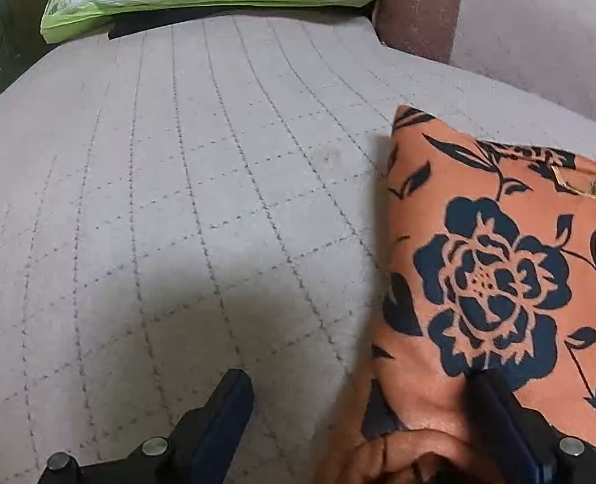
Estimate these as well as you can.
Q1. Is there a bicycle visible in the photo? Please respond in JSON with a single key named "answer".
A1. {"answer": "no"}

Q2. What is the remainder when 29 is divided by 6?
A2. The remainder is five.

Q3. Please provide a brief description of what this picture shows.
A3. The picture shows two dark gripper fingers above a pale, stitched fabric surface, with an orange fabric item bearing a dark floral pattern on the right and a green item at the top left.

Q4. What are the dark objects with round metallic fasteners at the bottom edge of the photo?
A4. They appear to be the fingers of a gripper.

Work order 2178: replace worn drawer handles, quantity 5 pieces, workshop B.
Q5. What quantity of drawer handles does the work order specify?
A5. The work order specifies 5 pieces.

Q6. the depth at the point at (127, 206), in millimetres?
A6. Approx. 192mm

